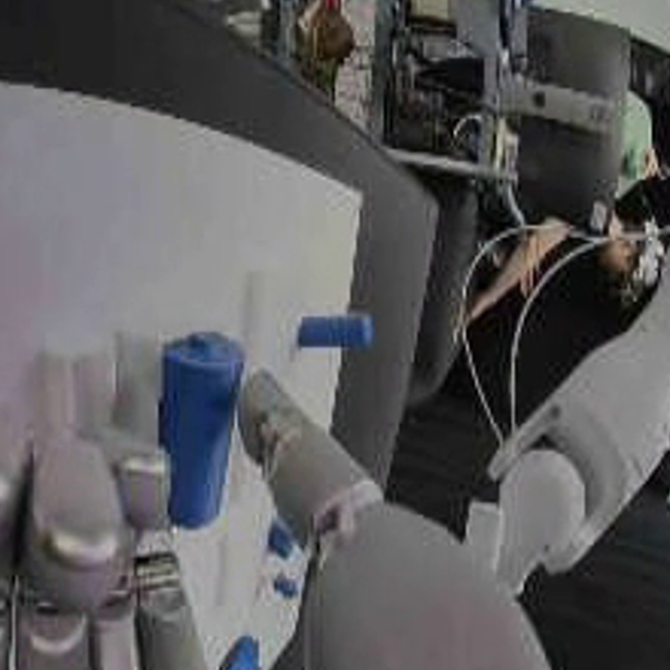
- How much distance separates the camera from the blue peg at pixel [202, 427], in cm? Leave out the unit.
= 13.9
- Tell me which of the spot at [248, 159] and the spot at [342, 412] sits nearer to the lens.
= spot at [248, 159]
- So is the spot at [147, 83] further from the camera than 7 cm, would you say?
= yes
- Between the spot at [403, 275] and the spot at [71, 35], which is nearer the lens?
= spot at [71, 35]
